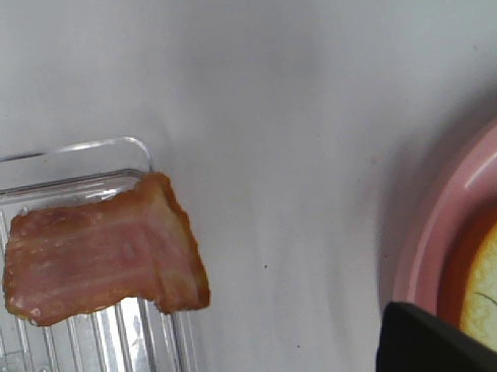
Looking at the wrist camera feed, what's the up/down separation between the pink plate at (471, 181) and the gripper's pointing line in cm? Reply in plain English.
It's 0.6 cm up.
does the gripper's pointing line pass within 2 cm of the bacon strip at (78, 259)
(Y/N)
N
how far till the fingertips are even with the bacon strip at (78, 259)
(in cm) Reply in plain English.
9.4 cm or so.
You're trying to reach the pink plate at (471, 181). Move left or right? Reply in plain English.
Right, that's it.
